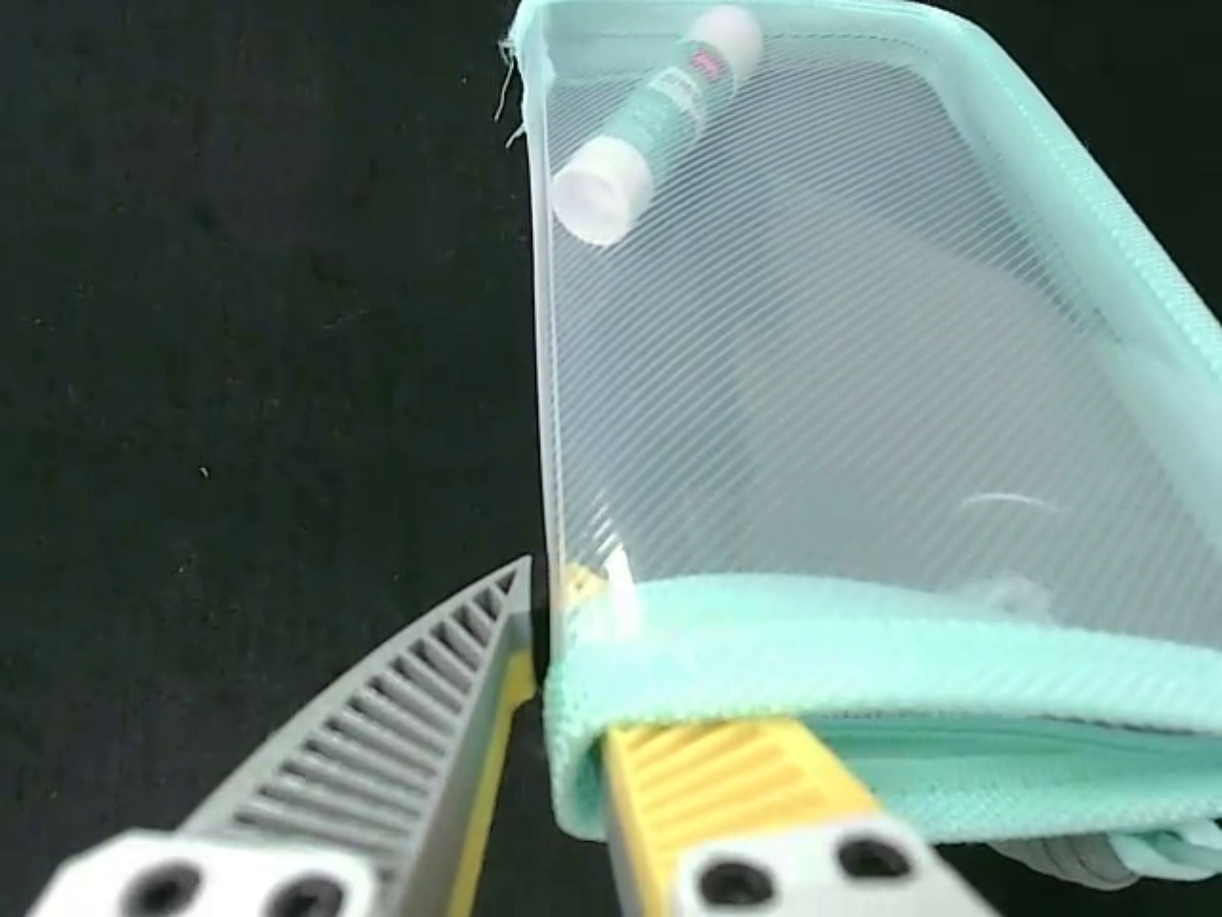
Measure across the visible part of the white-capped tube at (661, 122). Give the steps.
Real span ≈ 1.8 cm
Edges: (631, 95), (690, 149)
Span in pixels = √((690 − 631)² + (149 − 95)²) = 80 px
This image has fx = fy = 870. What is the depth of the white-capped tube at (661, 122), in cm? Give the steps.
Distance from the camera = focal length × real span / span in pixels = 870 × 1.8 / 80 = 19.6 cm
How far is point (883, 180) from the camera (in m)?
0.207
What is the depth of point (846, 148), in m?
0.208
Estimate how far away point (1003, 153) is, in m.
0.207
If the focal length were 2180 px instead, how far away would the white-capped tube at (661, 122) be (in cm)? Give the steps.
Distance from the camera = focal length × real span / span in pixels = 2180 × 1.8 / 80 = 49.0 cm
